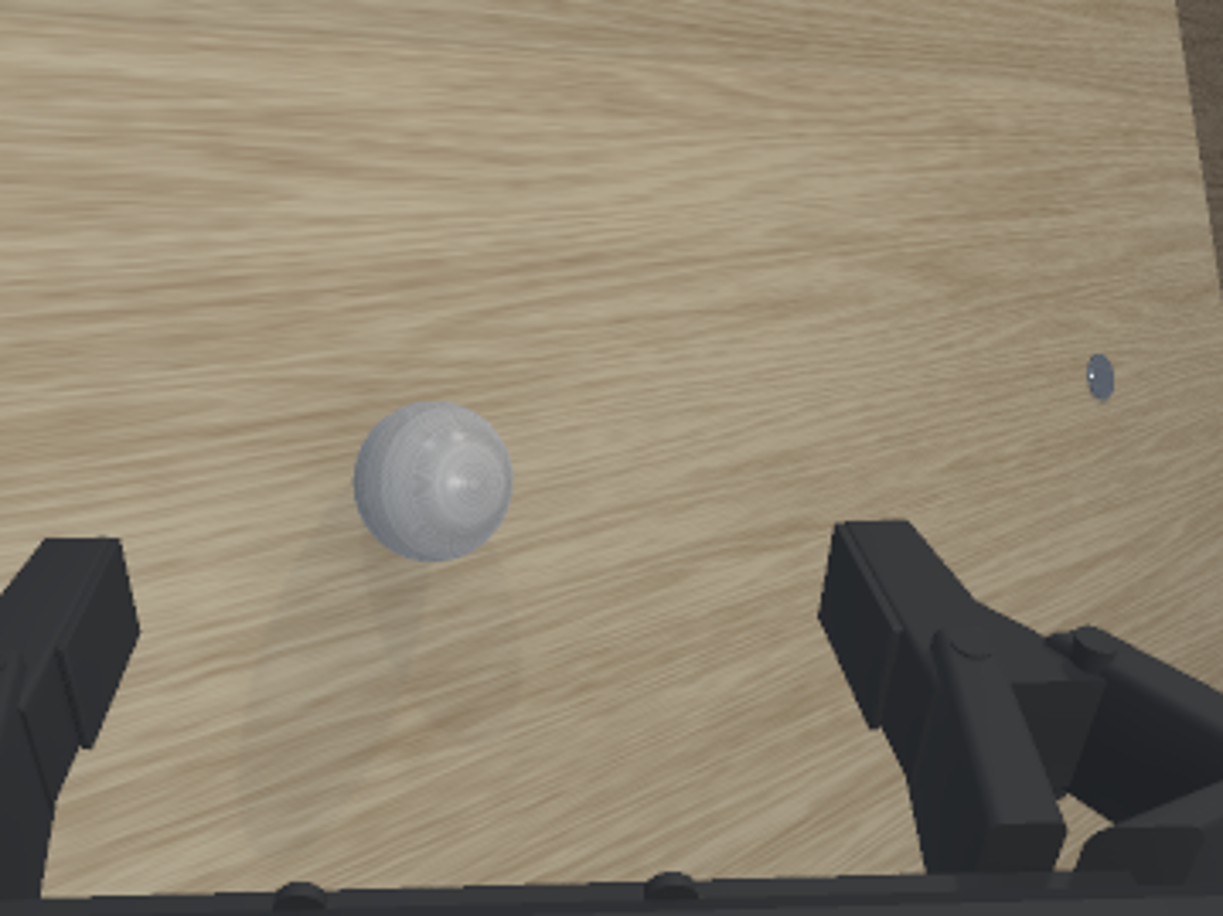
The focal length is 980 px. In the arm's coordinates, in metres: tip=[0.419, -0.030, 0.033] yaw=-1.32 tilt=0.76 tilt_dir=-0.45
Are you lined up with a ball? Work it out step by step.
Ball: pixel (434, 481)
Where the gripper would land if it went straight down: (242, 521)
Error right in the picture ≈ 0.033 m
Error up in the picture ≈ 0.010 m
Picture right, in the arm's axes = (cos(yaw), sin(yaw)) = (cos(-1.32), sin(-1.32)) = (0.248, -0.969)
Picture up, in the arm's axes = (-sin(yaw), cos(yaw)) = (0.969, 0.248)
Move = error right · picture right + error up · picture up = 0.033 · (0.248, -0.969) + 0.010 · (0.969, 0.248) = (0.018, -0.029) m
Goal = tip + move = (0.419, -0.030) + (0.018, -0.029) = (0.437, -0.059) m
Length of the move = √(0.018² + (-0.029)²) = 0.034 m
Lined up (within 0.02 m)? 0.034 ≥ 0.02, so no
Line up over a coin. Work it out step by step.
Coin: pixel (1102, 376)
Where the gripper would land if it went straight down: (242, 521)
Error right in the picture ≈ 0.411 m
Error up in the picture ≈ 0.039 m
Picture right, in the arm's axes = (cos(yaw), sin(yaw)) = (cos(-1.32), sin(-1.32)) = (0.248, -0.969)
Picture up, in the arm's axes = (-sin(yaw), cos(yaw)) = (0.969, 0.248)
Move = error right · picture right + error up · picture up = 0.411 · (0.248, -0.969) + 0.039 · (0.969, 0.248) = (0.140, -0.389) m
Goal = tip + move = (0.419, -0.030) + (0.140, -0.389) = (0.559, -0.419) m
Length of the move = √(0.140² + (-0.389)²) = 0.413 m
Already lined up (within 0.02 m)? 0.413 ≥ 0.02, so no
